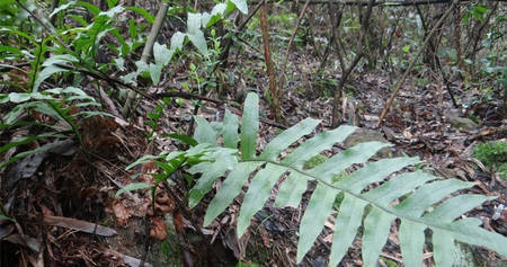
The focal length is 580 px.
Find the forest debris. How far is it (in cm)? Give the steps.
Location: (79, 225)
Edges: (43, 219), (116, 233)
Apparent size = √((116 - 43)² + (233 - 219)²) = 74 px
Actual size ≈ 11.9 cm
Distance from the camera = focal length × actual size / apparent size = 580 × 11.9 / 74 = 93.3 cm
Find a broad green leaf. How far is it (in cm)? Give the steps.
Location: (321, 189)
Edges: (298, 261), (361, 143)
Apparent size = √((361 - 298)² + (261 - 143)²) = 134 px
Actual size ≈ 20.4 cm
Distance from the camera = focal length × actual size / apparent size = 580 × 20.4 / 134 = 88.3 cm
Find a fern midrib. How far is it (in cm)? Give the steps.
Location: (354, 195)
Edges: (239, 161), (462, 233)
Apparent size = √((462 - 239)² + (233 - 161)²) = 234 px
Actual size ≈ 33.6 cm
Distance from the camera = focal length × actual size / apparent size = 580 × 33.6 / 234 = 83.3 cm
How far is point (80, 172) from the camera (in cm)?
97.9
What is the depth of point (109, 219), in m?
0.967
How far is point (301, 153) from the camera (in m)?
0.900
